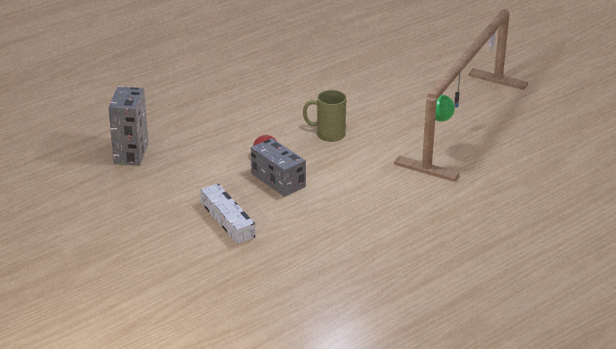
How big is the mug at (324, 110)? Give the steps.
True span ≈ 12.4 cm
Opposite edges: (324, 91), (324, 140)
Span in the image = 140 - 91 = 49 px
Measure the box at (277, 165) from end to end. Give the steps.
True span ≈ 15.8 cm
Opposite edges: (251, 147), (305, 185)
Span in the image = √((305 - 251)² + (185 - 147)²) = 66 px
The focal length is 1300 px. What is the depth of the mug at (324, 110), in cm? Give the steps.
Distance = focal length × true span / span in the image = 1300 × 12.4 / 49 = 329.0 cm
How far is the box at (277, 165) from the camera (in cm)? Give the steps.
Distance = focal length × true span / span in the image = 1300 × 15.8 / 66 = 311.2 cm
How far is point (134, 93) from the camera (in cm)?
312.9
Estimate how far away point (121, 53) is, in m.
3.63
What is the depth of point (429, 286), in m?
2.78
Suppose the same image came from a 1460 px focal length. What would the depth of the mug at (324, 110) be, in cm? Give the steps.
Distance = focal length × true span / span in the image = 1460 × 12.4 / 49 = 369.5 cm
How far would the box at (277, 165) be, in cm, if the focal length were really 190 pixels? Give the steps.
Distance = focal length × true span / span in the image = 190 × 15.8 / 66 = 45.5 cm
